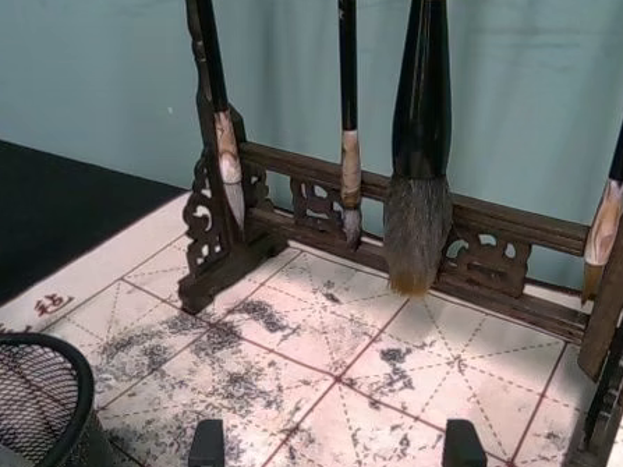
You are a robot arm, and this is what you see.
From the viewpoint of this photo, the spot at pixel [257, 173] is fourteen inches away.
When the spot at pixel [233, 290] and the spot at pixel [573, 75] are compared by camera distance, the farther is the spot at pixel [233, 290].
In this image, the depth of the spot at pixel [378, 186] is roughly eleven inches.
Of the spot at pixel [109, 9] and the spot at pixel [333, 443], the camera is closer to the spot at pixel [333, 443].
